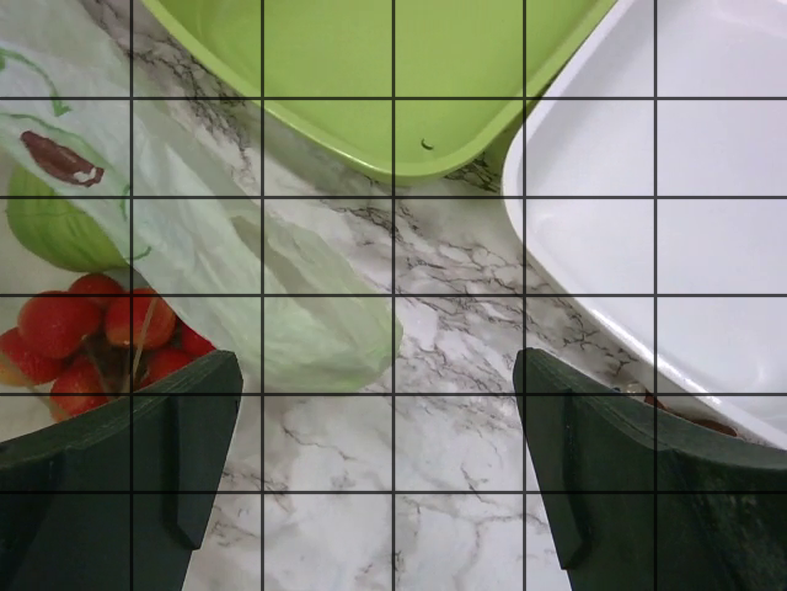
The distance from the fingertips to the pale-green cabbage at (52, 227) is 231 millimetres.
